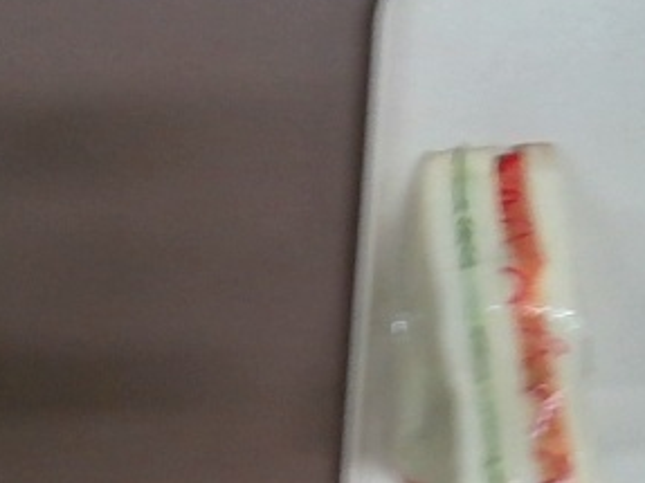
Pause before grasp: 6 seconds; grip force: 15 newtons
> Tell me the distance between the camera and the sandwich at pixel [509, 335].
Around 12.8 inches
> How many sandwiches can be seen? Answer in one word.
One
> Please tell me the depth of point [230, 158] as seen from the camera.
Around 14.1 inches
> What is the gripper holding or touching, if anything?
No gripper is visible in the photo, and nothing is seen being held.
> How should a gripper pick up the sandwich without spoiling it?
Gently, without squeezing hard
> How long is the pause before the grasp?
6 seconds
